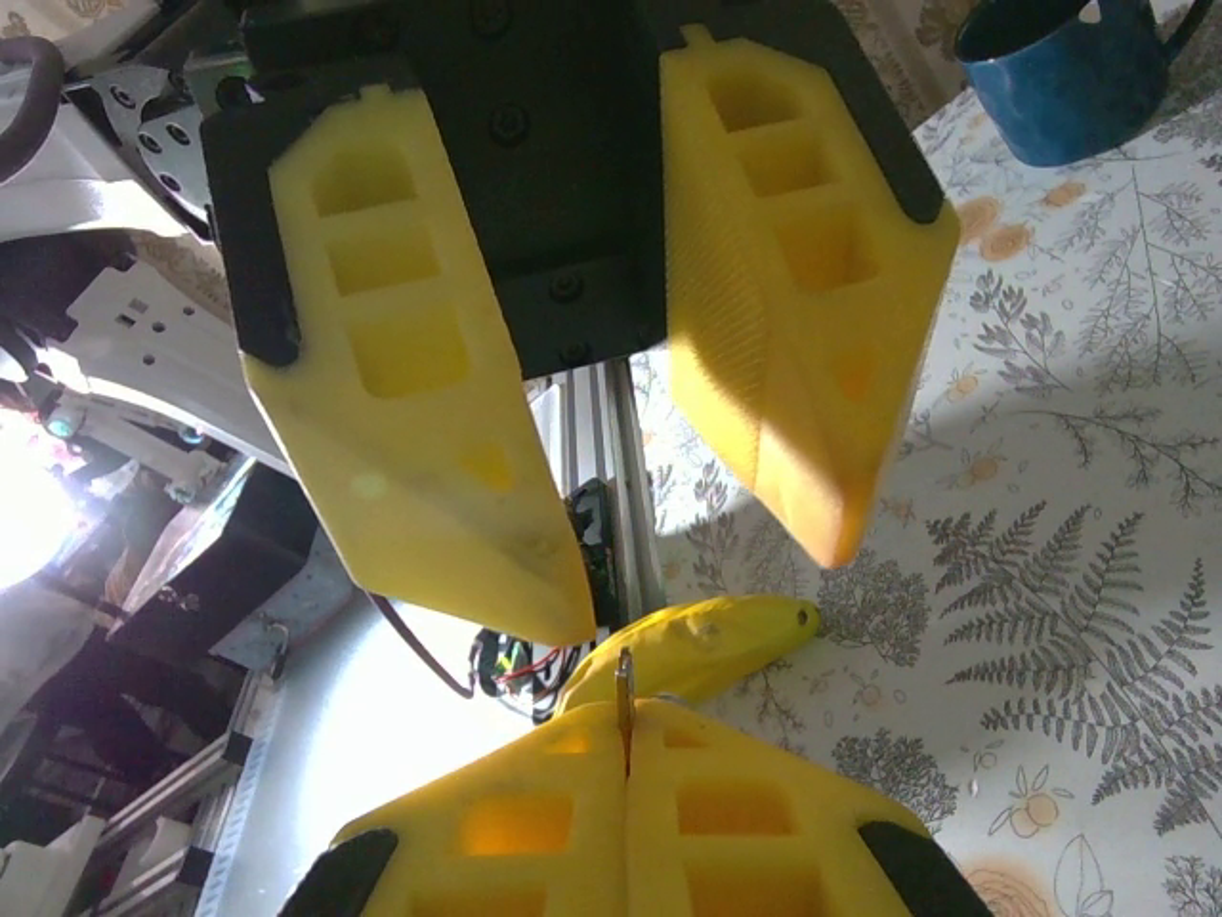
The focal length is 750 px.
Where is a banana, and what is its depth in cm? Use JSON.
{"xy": [694, 648], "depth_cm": 35.0}
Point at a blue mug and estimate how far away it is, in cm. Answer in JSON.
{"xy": [1066, 75], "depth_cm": 38.7}
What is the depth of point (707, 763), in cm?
7.3
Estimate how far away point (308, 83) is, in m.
0.092
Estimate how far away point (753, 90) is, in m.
0.095
